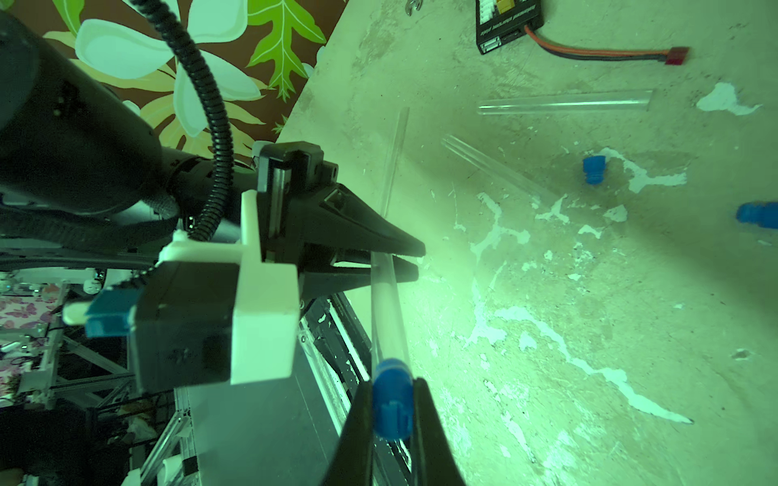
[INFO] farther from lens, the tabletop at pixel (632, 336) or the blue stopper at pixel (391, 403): tabletop
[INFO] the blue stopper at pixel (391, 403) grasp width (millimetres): 12
